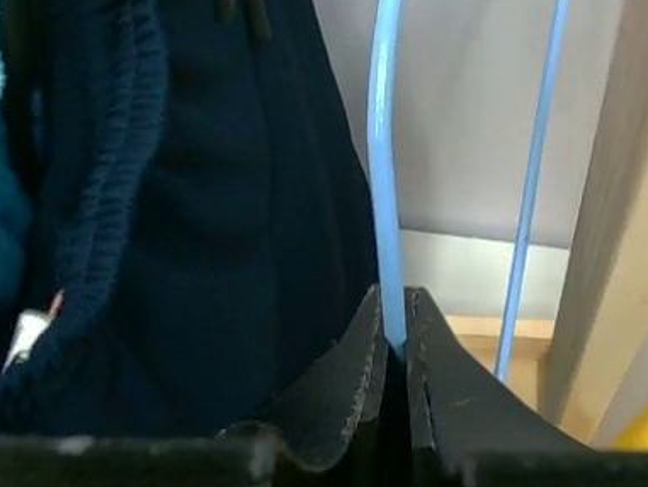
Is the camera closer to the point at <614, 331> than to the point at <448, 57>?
yes
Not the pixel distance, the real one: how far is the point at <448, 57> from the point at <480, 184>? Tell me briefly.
The point at <448, 57> and the point at <480, 184> sit about 12.1cm from each other.
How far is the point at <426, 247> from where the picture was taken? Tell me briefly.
The point at <426, 247> is at a depth of 58.2cm.
